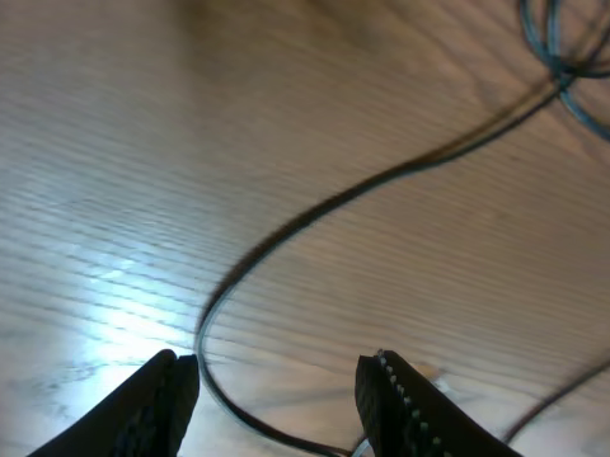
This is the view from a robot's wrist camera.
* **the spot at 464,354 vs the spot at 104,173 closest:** The spot at 104,173.
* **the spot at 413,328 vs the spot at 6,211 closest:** The spot at 6,211.
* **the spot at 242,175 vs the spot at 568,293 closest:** The spot at 242,175.
